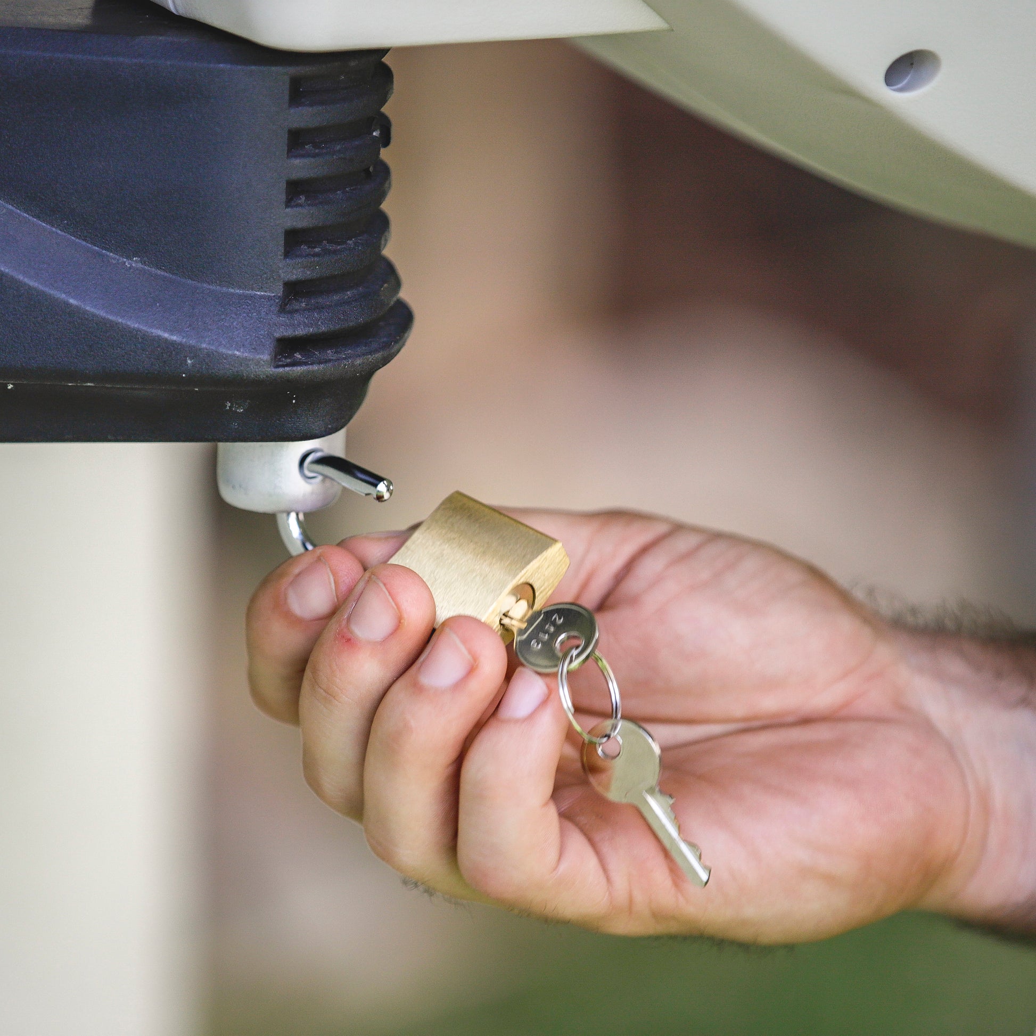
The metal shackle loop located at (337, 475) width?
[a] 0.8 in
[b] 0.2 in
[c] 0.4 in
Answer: [a]
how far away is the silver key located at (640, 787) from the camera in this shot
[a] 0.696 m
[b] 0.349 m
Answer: [b]
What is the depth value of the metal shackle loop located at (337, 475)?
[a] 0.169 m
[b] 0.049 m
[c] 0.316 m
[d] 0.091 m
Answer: [c]
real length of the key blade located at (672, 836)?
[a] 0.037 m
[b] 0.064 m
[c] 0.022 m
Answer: [c]
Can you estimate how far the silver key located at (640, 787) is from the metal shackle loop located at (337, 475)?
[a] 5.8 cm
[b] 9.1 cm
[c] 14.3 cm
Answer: [b]
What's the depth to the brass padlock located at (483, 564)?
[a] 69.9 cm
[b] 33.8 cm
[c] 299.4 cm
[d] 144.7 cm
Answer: [b]
